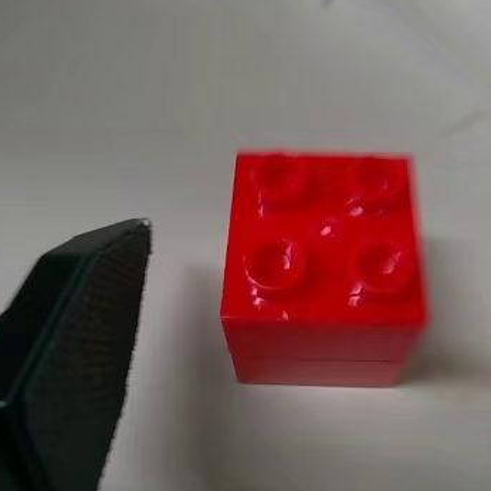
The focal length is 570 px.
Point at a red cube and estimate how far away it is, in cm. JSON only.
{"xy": [322, 266], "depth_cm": 9.6}
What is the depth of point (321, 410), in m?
0.114
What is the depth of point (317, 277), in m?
0.095
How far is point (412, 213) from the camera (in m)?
0.102
